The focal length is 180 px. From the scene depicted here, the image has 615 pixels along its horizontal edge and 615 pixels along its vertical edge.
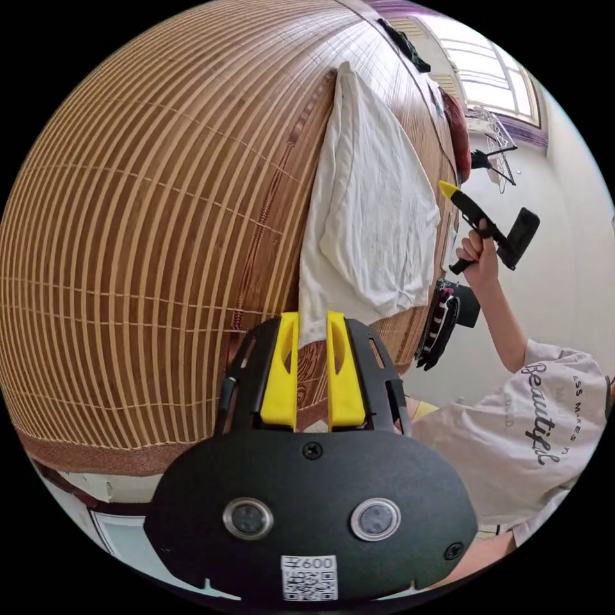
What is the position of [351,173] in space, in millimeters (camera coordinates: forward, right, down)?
(244, 67, -234)

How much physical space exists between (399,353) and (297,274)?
705 millimetres

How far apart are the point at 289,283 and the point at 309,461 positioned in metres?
0.224

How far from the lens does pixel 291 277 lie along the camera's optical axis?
247mm

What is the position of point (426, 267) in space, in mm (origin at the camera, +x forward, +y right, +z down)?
(603, 444, -181)

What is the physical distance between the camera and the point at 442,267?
934 mm

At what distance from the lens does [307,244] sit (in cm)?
23.3

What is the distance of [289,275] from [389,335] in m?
0.467

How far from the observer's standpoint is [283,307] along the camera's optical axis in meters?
0.253

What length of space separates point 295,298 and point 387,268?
261mm

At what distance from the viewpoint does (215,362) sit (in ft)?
0.669

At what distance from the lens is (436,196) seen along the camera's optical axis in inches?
22.87

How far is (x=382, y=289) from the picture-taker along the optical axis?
396 millimetres

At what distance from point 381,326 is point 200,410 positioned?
1.558ft

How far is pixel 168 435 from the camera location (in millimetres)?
170

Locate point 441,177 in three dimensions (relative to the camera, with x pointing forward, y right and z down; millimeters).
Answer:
(585, 636, -668)

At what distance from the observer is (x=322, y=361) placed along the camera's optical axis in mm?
351
